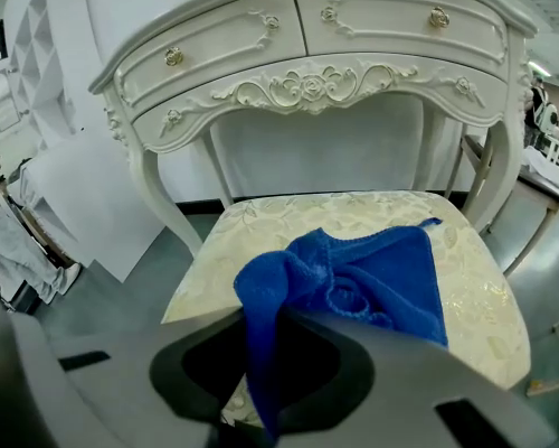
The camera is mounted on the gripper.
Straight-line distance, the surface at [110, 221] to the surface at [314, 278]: one hundred four centimetres.
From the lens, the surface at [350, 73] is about nineteen centimetres away.
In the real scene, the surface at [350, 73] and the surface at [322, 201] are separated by twenty centimetres, point to point.
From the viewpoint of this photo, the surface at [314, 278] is ten centimetres away.
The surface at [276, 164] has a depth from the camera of seventy-six centimetres.
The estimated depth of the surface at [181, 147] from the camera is twenty-nine centimetres.
